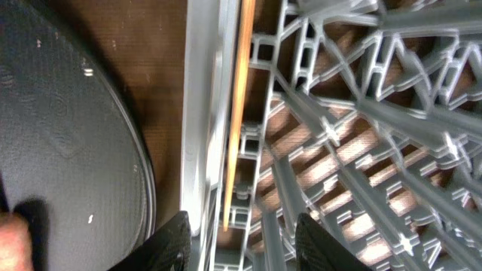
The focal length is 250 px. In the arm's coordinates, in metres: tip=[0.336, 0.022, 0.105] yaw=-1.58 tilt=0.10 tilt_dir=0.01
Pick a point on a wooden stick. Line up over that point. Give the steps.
Wooden stick: pixel (236, 121)
Going straight down, the gripper lands at: (239, 145)
Offset right in the picture ≈ -0.002 m
Offset up in the picture ≈ 0.018 m
Picture right, in the arm's axes = (cos(yaw), sin(yaw)) = (cos(-1.58), sin(-1.58)) = (-0.009, -1.000)
Picture up, in the arm's axes = (-sin(yaw), cos(yaw)) = (1.000, -0.009)
Move = offset right × picture right + offset up × picture up = -0.002 × (-0.009, -1.000) + 0.018 × (1.000, -0.009) = (0.018, 0.002) m
Target = tip + move = (0.336, 0.022) + (0.018, 0.002) = (0.354, 0.024) m
Length of the move = √(0.018² + 0.002²) = 0.018 m
Lined up already (within 0.02 m)? 0.018 < 0.02, so yes
